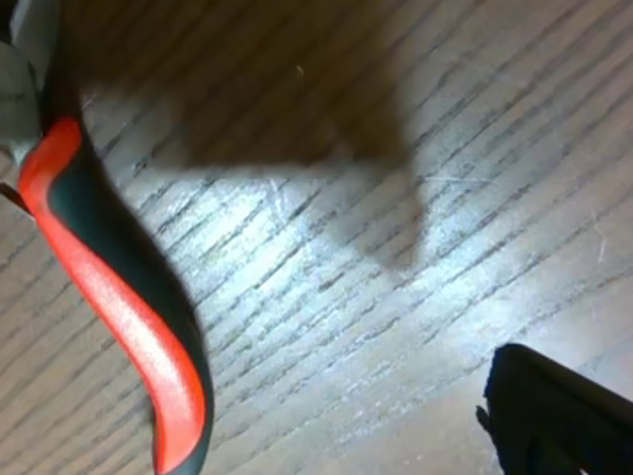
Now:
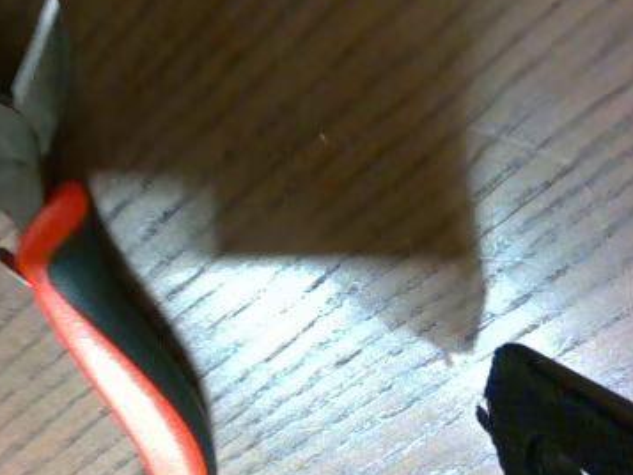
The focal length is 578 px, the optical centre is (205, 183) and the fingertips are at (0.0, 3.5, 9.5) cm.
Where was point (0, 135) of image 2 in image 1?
out of view
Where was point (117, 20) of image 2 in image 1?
out of view
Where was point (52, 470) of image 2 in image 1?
[59, 404]
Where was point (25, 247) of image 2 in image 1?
[26, 180]
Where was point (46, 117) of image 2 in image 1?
[41, 53]
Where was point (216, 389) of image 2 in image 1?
[210, 318]
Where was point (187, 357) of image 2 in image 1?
[181, 287]
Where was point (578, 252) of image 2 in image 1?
[539, 170]
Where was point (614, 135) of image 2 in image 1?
[566, 58]
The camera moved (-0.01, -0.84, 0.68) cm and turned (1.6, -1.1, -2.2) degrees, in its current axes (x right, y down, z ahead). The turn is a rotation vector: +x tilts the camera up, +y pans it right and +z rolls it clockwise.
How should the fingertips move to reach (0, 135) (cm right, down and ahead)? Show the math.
In image 1: out of view, so can't triangulate
Estimated depth ≈ 7.5 cm
Right of the camera = (x - centre x) · depth / focal length = (0 - 205) · 7.5 / 578 = -2.7 cm
Down from the camera = (y - centre y) · depth / focal length = (135 - 183) · 7.5 / 578 = -0.6 cm
From the fingertips = (right, down, depth) - fingertips = (-2.7, -0.6, 7.5) - (0.0, 3.5, 9.5) = (-2.7, -4.1, -2.0) cm
If I closed now, would that point be between the fingertips? no
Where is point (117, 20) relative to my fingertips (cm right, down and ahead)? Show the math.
In image 1: out of view, so can't triangulate
Estimated depth ≈ 7.8 cm
Right of the camera = (x - centre x) · depth / focal length = (117 - 205) · 7.8 / 578 = -1.2 cm
Down from the camera = (y - centre y) · depth / focal length = (20 - 183) · 7.8 / 578 = -2.2 cm
From the fingertips = (right, down, depth) - fingertips = (-1.2, -2.2, 7.8) - (0.0, 3.5, 9.5) = (-1.2, -5.7, -1.7) cm
If I closed now, would that point be between the fingertips? no
